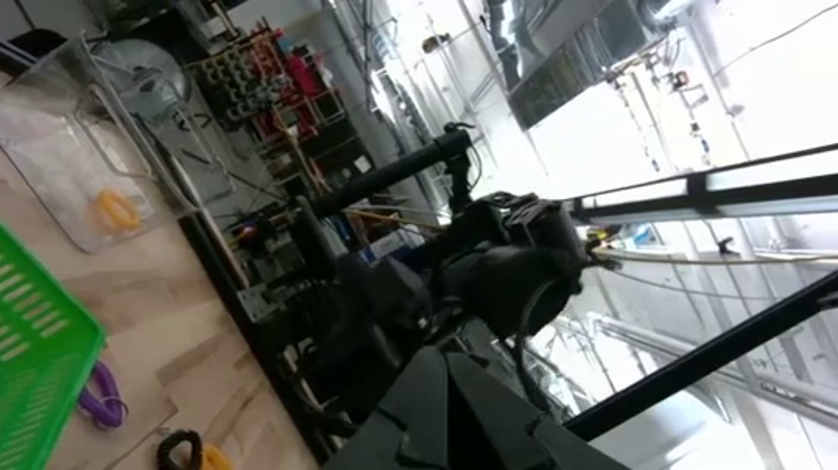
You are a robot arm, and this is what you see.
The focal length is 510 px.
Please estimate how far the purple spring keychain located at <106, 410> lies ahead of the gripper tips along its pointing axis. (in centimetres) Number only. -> 22.3
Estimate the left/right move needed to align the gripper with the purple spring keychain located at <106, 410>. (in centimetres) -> 23.3 left
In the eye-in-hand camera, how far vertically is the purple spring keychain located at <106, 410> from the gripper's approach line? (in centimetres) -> 16.1 down
